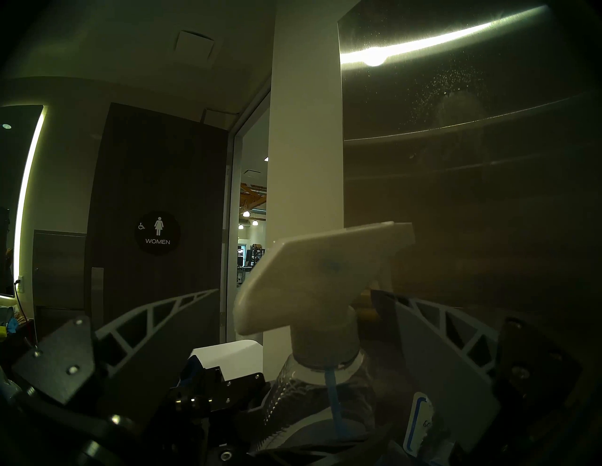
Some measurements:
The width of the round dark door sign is 1.0 feet.
